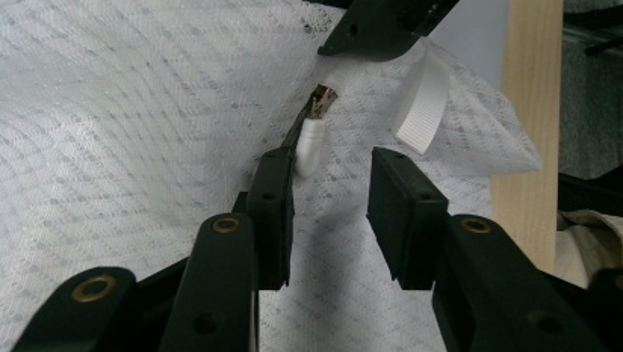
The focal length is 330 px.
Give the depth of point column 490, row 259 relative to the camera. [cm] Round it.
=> 5
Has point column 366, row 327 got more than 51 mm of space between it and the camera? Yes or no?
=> Yes
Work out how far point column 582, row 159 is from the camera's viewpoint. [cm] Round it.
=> 94
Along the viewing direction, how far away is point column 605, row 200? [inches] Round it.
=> 12
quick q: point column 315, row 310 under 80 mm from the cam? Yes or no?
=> No
